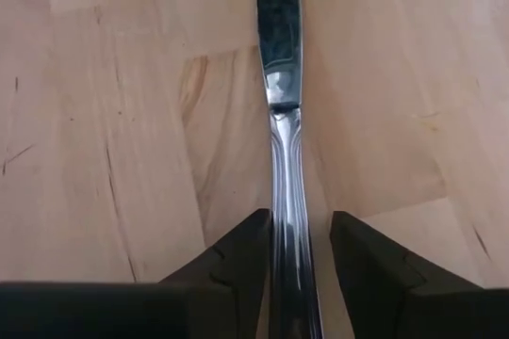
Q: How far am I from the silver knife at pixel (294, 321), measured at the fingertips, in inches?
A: Approx. 1.3 inches
